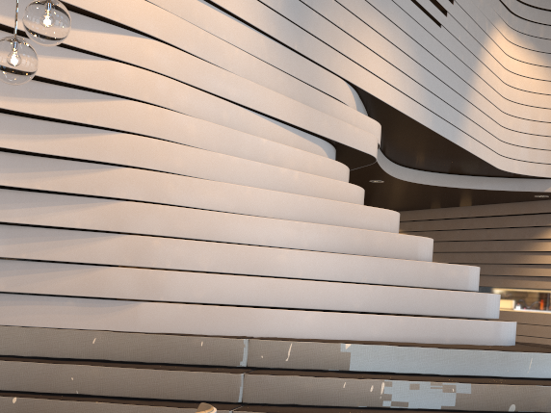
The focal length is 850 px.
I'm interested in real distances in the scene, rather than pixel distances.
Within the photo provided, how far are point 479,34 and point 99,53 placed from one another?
650 centimetres

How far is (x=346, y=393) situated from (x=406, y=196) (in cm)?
855

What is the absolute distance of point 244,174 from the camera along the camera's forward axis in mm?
5255

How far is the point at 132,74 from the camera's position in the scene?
463 centimetres

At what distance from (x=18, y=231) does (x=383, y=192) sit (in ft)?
28.3

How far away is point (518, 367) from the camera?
5167 mm

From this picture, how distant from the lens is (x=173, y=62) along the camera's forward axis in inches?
193

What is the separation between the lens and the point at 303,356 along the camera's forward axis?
4762 mm

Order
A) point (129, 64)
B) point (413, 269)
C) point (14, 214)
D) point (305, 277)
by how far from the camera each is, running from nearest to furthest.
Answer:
point (14, 214) < point (129, 64) < point (305, 277) < point (413, 269)

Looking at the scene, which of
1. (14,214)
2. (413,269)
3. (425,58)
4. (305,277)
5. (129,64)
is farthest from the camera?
(425,58)

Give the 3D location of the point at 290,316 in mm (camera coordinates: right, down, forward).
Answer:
(87, 637, 4896)

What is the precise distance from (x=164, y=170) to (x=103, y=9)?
0.90 meters

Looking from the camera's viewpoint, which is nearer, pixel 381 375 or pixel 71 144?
pixel 71 144

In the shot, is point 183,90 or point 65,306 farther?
point 183,90

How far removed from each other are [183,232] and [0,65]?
195 cm

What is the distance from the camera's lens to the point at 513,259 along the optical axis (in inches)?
512

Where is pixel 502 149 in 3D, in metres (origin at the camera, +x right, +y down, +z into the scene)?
(2.86, -0.70, 10.97)

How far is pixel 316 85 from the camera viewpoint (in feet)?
21.2

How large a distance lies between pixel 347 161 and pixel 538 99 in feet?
16.0

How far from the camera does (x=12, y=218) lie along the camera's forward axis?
14.3 ft

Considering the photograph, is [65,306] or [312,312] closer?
[65,306]

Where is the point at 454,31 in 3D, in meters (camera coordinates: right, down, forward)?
(1.86, -1.82, 9.22)

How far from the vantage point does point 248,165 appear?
5.28m
